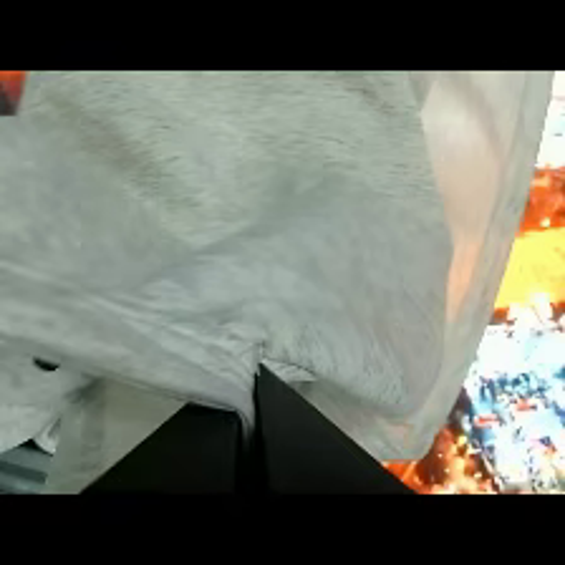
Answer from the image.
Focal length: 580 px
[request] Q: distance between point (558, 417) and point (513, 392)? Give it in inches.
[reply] 1 in
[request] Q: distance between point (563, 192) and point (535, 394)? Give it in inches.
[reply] 5 in
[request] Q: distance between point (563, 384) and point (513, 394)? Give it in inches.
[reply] 1 in
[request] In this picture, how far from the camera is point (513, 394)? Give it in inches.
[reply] 14 in
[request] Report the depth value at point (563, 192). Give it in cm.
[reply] 34 cm
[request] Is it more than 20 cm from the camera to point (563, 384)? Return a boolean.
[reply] true
